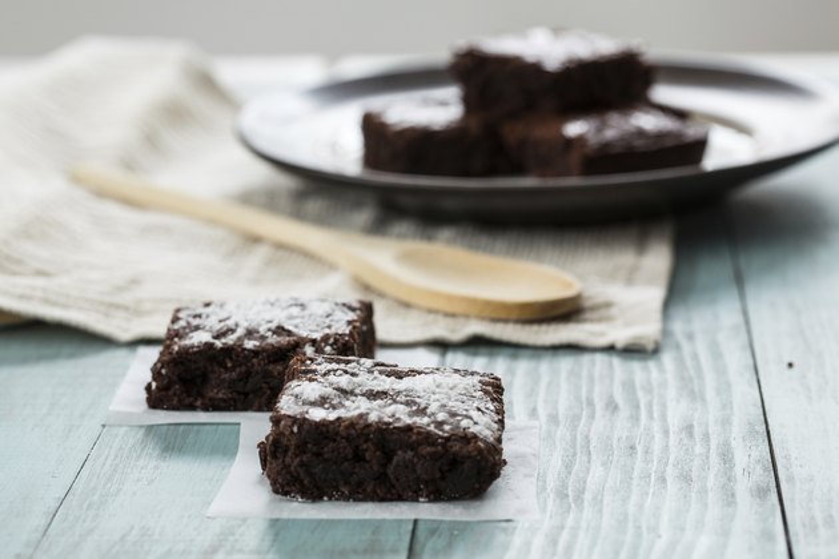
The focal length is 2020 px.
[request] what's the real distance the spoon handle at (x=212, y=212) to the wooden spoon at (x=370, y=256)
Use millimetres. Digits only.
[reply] 101
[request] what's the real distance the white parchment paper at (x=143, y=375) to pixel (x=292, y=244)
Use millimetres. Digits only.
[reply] 141
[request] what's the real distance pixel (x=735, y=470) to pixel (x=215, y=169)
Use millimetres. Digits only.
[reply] 399
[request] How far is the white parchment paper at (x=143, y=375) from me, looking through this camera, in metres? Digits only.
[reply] 0.698
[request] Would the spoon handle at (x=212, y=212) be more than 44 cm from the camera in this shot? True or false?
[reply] true
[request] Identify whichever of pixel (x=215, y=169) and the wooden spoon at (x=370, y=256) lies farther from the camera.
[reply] pixel (x=215, y=169)
